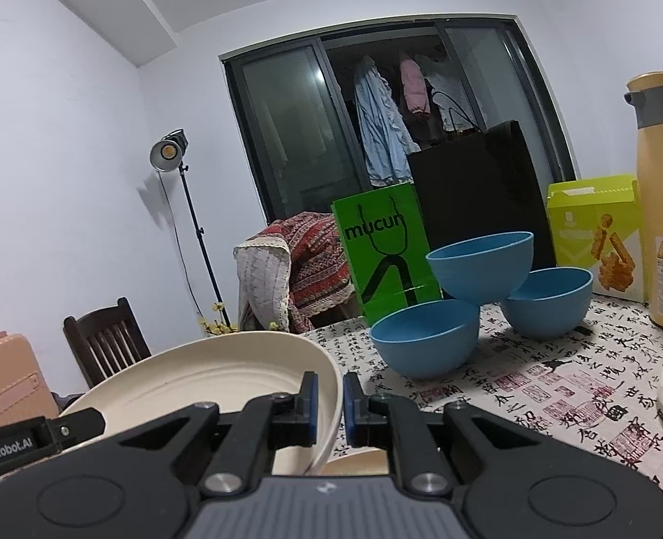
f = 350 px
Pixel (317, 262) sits 4.3 feet from the camera.
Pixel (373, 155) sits 9.1 feet from the camera.
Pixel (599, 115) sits 6.9 feet from the camera.
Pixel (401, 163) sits 8.9 feet from the camera.
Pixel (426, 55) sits 8.7 feet from the camera.
